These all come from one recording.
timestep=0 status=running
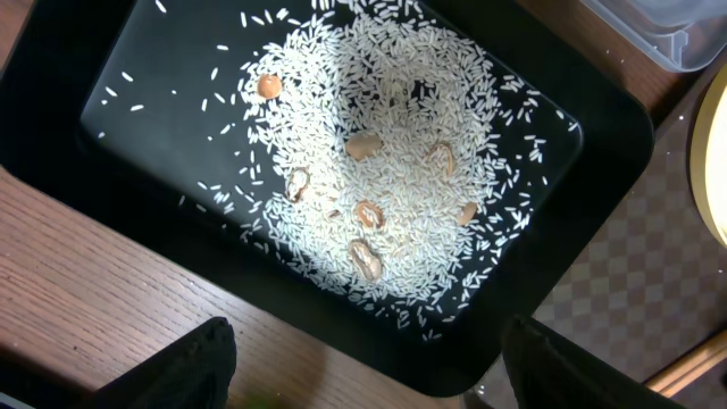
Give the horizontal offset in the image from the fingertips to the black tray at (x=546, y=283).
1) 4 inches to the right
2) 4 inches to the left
1
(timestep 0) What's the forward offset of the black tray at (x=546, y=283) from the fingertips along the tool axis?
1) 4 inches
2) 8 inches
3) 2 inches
1
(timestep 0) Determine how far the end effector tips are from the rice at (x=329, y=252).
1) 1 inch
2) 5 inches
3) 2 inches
2
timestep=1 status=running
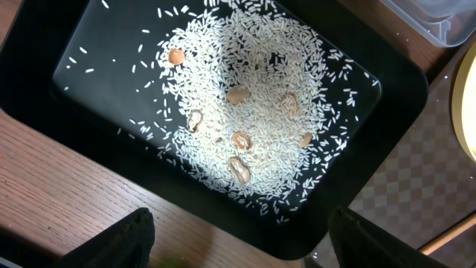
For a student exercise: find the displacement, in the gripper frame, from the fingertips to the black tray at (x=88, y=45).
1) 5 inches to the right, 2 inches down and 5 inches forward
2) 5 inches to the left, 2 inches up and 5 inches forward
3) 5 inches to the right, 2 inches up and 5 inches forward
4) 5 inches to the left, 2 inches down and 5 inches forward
2
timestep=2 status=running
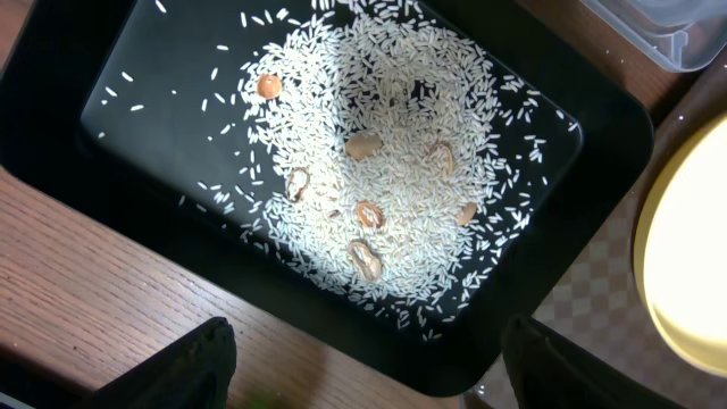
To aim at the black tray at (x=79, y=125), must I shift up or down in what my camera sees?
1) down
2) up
2
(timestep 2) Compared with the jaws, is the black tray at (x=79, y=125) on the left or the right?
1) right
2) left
2
